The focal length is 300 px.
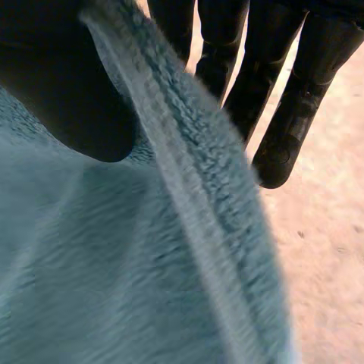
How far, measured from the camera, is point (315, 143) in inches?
25.59

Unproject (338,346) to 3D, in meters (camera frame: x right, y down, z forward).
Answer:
(0.273, 0.286, 0.522)

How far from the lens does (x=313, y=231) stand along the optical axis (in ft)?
1.932

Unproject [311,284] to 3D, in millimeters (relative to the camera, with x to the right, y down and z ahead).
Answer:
(241, 192, 559)

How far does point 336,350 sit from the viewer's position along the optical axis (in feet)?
1.707

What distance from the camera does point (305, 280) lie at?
0.561 meters

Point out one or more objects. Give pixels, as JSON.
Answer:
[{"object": "towel", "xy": [89, 266]}]

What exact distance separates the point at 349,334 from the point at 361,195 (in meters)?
0.261

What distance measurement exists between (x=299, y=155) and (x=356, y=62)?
282 millimetres

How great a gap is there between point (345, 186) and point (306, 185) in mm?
77

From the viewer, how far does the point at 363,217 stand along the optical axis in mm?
590

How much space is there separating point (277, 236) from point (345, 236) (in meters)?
0.130

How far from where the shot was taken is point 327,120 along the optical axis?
2.179 ft

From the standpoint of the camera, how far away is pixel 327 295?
55.0 cm

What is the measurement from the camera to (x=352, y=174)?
0.621m
